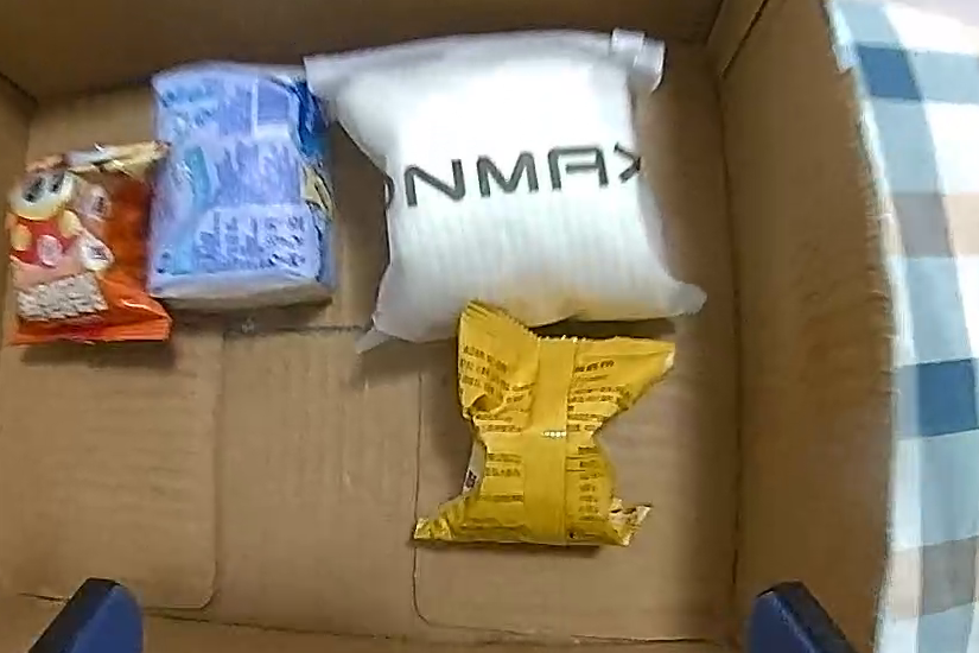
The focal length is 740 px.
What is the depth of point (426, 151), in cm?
24.4
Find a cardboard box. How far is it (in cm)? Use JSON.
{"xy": [246, 473], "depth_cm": 28.6}
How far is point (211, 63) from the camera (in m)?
0.303
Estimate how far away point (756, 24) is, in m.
0.222
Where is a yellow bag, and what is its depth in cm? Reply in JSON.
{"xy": [536, 398], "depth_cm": 25.1}
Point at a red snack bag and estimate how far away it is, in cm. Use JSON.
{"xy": [81, 210], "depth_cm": 25.8}
